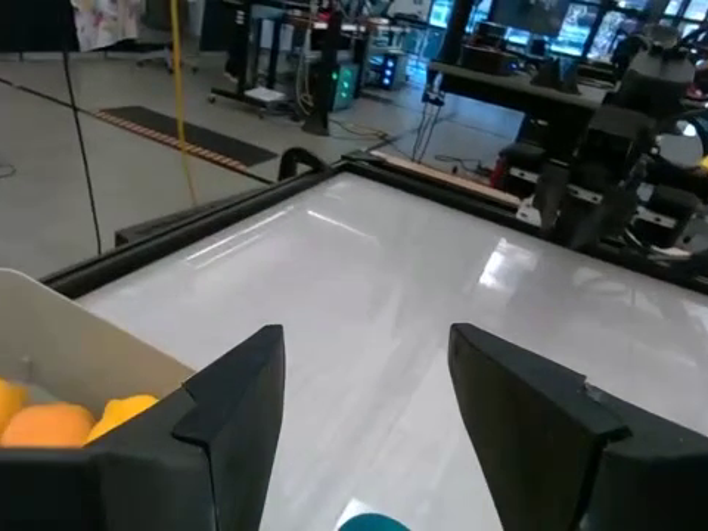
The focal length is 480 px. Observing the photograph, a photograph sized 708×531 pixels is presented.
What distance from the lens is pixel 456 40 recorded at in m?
1.288

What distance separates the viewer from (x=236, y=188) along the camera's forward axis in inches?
113.51

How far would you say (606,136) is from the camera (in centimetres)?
49.2

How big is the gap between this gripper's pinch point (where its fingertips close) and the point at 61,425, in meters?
0.192

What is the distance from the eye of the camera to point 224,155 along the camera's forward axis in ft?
10.914

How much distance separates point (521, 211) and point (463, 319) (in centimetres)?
30.8

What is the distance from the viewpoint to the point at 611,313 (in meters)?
0.556

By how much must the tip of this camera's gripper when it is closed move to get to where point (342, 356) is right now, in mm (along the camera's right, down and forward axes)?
(-12, 55, 287)

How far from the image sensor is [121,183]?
8.508 ft

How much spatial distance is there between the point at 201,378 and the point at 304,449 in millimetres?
253

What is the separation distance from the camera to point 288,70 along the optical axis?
5.028m

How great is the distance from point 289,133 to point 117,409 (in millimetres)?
4052

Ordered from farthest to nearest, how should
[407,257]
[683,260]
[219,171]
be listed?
[219,171] → [683,260] → [407,257]

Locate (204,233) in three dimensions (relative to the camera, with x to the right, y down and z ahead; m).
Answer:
(-0.166, -0.035, 0.520)

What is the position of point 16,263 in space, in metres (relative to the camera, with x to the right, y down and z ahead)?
(-1.336, -0.009, 1.794)

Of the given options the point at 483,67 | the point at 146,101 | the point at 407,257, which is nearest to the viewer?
the point at 407,257

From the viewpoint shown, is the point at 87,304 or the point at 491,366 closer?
the point at 491,366

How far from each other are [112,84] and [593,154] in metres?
4.848

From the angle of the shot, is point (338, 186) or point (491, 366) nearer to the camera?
point (491, 366)

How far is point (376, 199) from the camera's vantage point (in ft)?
2.376

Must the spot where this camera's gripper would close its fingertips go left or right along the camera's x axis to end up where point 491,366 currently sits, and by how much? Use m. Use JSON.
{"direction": "right", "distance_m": 0.022}

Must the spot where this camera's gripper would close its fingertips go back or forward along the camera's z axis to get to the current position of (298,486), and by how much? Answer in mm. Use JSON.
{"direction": "forward", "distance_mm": 173}

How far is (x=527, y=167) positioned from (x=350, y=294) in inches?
10.06

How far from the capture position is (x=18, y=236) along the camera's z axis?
1.947 m

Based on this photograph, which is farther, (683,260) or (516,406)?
(683,260)

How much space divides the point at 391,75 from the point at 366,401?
5.832 metres

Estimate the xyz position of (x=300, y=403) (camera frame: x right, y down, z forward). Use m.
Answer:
(-0.039, 0.099, 0.340)
